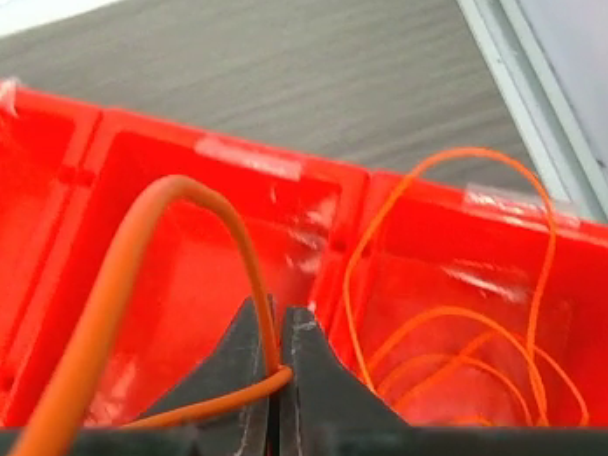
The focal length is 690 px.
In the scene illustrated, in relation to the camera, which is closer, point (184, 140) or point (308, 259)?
point (184, 140)

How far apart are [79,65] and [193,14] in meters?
0.072

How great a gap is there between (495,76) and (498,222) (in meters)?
0.149

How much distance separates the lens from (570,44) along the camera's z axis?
0.396 metres

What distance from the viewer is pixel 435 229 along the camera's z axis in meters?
0.297

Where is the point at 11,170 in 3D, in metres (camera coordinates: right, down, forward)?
(-0.159, -0.031, 0.367)

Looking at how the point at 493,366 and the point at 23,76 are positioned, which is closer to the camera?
the point at 493,366

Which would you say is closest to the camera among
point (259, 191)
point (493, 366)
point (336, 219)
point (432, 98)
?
point (336, 219)

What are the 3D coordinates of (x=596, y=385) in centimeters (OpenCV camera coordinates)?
(11.9, 6.4, 27.8)

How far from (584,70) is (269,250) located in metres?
0.207

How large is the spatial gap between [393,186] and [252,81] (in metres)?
0.144

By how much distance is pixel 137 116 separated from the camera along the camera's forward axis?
0.956 feet

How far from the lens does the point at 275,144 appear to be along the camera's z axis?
37.1 cm

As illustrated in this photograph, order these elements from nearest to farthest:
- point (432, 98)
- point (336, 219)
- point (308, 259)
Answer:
point (336, 219), point (308, 259), point (432, 98)

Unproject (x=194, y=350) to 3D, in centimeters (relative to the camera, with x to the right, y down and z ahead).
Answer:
(-5.4, 6.0, 33.5)

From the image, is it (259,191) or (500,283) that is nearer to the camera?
(259,191)

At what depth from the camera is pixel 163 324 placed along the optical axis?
1.114 ft

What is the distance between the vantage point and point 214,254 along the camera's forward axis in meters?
0.350

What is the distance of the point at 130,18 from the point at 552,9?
0.811 ft

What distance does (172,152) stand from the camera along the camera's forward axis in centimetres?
29.1

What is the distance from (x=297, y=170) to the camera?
0.911ft

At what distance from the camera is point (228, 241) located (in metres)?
0.353

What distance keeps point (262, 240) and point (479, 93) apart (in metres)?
0.144
